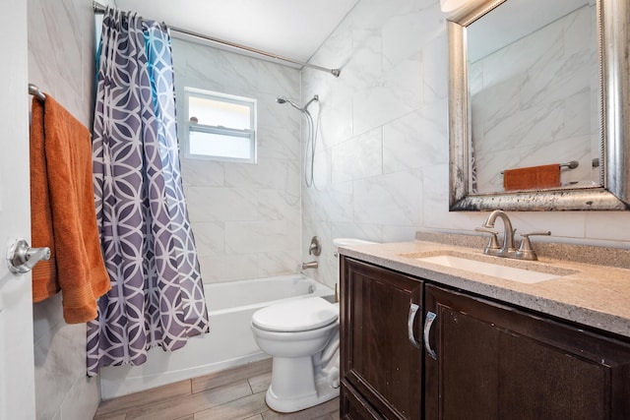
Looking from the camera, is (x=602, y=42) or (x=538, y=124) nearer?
(x=602, y=42)

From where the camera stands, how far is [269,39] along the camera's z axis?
225cm

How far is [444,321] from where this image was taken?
0.73m

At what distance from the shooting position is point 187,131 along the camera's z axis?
2338mm

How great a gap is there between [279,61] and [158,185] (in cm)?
174

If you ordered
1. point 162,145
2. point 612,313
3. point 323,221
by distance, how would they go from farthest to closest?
1. point 323,221
2. point 162,145
3. point 612,313

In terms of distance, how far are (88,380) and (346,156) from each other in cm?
198

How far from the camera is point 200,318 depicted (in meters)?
1.63

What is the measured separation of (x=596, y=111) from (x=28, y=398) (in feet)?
5.36

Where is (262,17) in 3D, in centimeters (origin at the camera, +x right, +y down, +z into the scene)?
(-39, -141, 198)

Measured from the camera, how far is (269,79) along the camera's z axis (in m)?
2.58

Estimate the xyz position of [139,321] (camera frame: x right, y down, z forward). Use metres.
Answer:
(-0.95, 0.60, 1.47)

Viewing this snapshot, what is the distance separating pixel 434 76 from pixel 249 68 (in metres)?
1.79

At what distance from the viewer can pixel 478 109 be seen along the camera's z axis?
1.18 meters

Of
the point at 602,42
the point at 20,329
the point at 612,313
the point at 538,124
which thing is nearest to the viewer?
the point at 612,313

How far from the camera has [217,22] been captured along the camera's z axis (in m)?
2.04

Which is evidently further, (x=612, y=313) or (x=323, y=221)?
(x=323, y=221)

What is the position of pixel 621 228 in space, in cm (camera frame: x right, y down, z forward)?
(90, 5, 79)

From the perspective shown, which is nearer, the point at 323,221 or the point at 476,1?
the point at 476,1

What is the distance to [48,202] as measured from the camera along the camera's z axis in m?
0.81

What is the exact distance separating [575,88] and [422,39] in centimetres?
75

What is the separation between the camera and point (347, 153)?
6.58ft

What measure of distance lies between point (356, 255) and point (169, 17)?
2240mm
